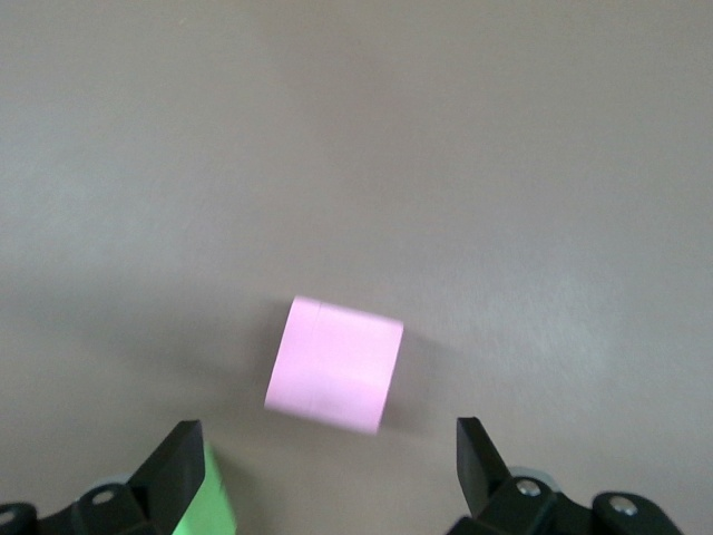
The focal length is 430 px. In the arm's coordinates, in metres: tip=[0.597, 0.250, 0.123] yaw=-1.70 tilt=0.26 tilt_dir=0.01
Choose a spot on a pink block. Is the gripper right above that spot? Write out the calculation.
Pink block: pixel (333, 363)
Where the gripper would land: (342, 398)
Gap right in the image: about -0.004 m
Gap up in the image: about 0.018 m
Image right, in the arm's axes = (cos(yaw), sin(yaw)) = (cos(-1.70), sin(-1.70)) = (-0.129, -0.992)
Image up, in the arm's axes = (-sin(yaw), cos(yaw)) = (0.992, -0.129)
Move = gap right * image right + gap up * image up = -0.004 * (-0.129, -0.992) + 0.018 * (0.992, -0.129) = (0.018, 0.002) m
Goal = tip + move = (0.597, 0.250) + (0.018, 0.002) = (0.615, 0.252) m
Length of the move = sqrt(0.018^2 + 0.002^2) = 0.018 m
Lined up (within 0.02 m)? 0.018 < 0.02, so yes
